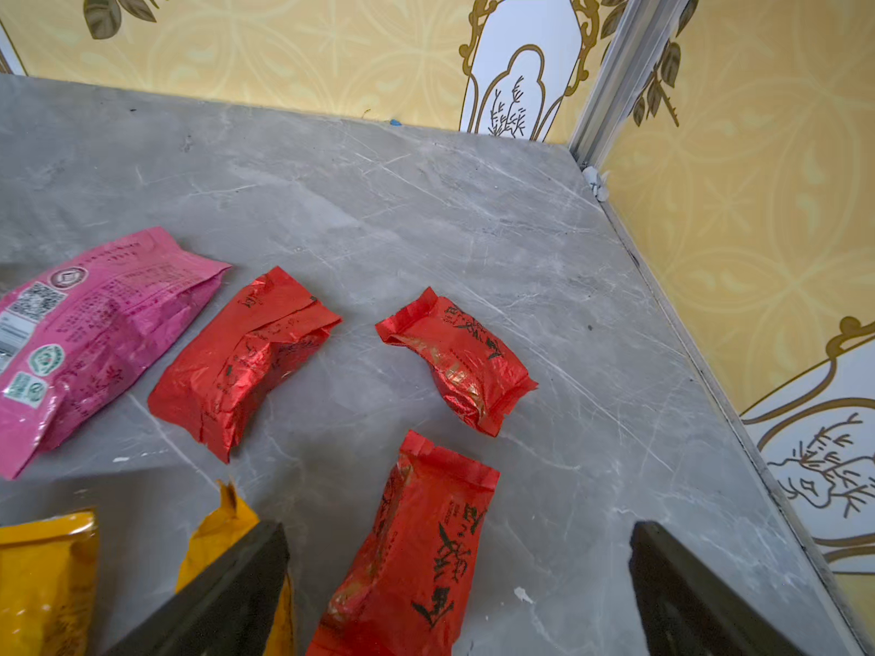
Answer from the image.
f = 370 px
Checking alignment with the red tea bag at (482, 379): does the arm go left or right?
Right, as far as I can tell.

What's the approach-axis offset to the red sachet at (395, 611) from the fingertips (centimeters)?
Looks like 1.8 centimeters.

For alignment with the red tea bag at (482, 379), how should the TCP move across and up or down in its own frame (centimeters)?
Go 1.9 centimeters right and 3.7 centimeters down.

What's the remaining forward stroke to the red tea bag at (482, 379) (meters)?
0.125 meters ahead.

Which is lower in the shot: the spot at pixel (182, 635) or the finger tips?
In the shot, the spot at pixel (182, 635) appears lower than the finger tips.

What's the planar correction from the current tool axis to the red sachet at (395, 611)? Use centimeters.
You'd move 2.2 centimeters left and 6.5 centimeters down.

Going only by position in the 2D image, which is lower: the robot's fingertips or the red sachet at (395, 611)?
In the 2D image, the red sachet at (395, 611) appears lower than the robot's fingertips.

